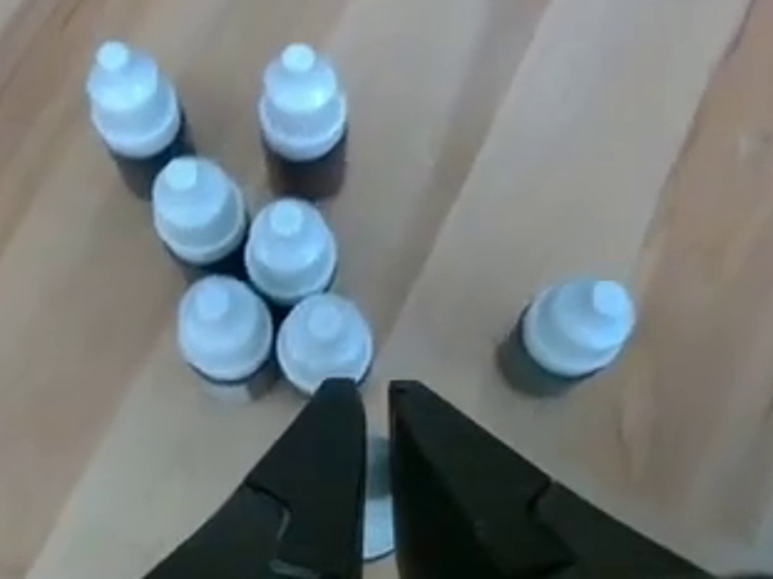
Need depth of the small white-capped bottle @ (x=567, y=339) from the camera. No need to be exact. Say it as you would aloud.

Fourteen centimetres.

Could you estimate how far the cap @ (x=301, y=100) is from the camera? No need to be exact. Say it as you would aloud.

Fifteen centimetres.

